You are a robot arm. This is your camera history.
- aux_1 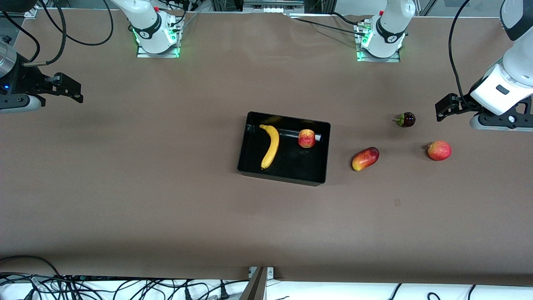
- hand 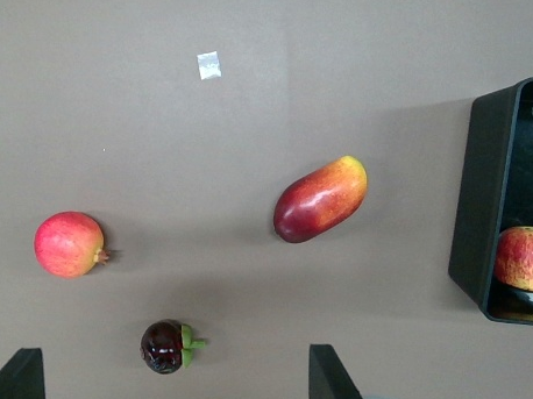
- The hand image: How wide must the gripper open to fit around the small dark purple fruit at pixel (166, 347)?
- ~2.5 inches
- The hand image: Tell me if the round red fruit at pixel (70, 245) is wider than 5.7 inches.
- no
